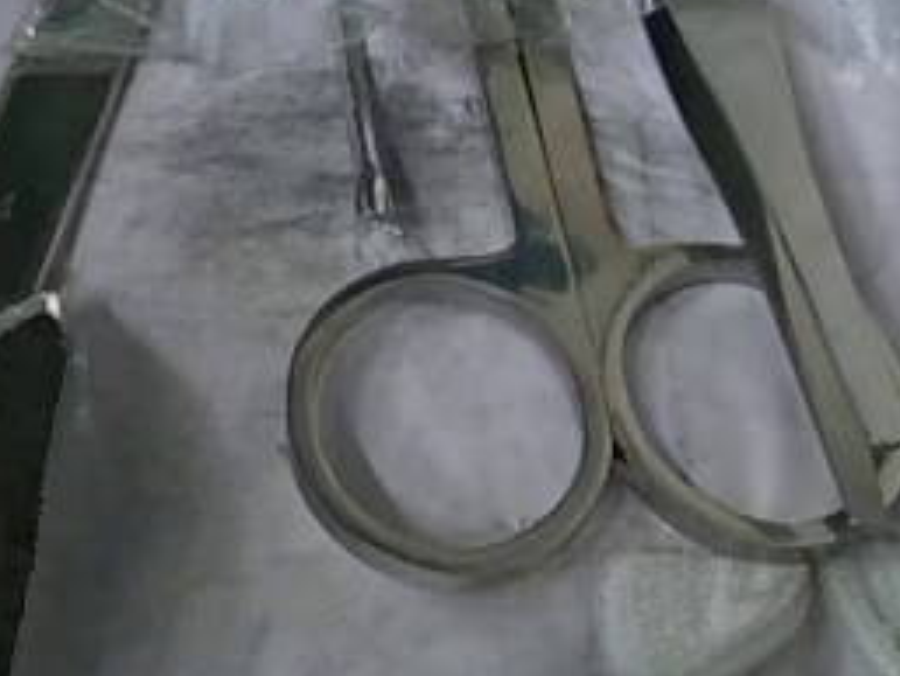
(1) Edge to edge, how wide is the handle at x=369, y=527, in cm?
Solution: 2.3cm.
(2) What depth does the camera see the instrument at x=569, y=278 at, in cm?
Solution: 10.5cm.
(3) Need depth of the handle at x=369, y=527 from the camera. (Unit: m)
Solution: 0.093m.
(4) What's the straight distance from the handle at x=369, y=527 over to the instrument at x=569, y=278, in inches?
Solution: 1.0in.
